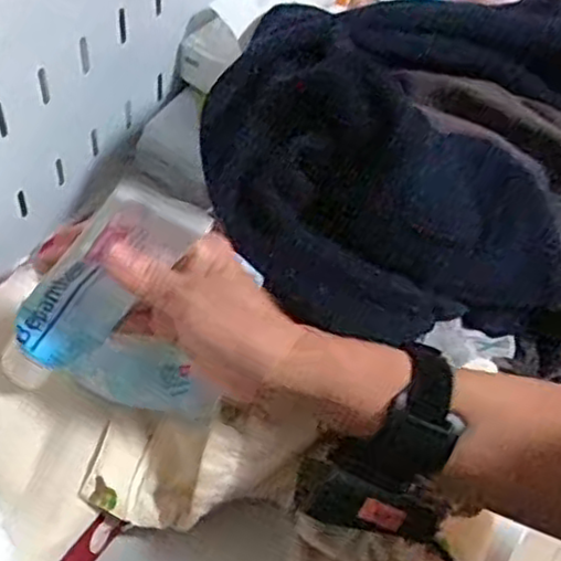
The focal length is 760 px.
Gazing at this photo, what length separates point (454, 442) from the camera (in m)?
0.390

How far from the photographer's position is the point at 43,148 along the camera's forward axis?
52.9 cm

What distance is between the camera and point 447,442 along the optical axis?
0.390 metres

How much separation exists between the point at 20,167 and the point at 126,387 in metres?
0.188

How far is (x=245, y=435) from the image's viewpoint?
0.435 m

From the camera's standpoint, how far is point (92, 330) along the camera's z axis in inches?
17.09

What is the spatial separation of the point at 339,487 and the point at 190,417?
99mm

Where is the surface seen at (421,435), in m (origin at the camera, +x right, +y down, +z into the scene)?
(0.067, 0.078, 0.393)

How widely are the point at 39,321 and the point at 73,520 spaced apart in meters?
0.121

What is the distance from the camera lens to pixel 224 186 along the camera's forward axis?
1.534 ft

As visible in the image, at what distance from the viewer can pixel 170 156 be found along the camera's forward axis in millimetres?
601

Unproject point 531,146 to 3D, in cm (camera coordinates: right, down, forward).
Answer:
(15.7, -8.5, 52.1)

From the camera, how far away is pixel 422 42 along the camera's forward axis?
0.527 metres

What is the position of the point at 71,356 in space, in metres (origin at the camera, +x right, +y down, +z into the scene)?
(-0.125, 0.045, 0.434)

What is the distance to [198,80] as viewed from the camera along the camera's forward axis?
0.622 metres

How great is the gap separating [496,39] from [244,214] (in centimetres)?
22.8
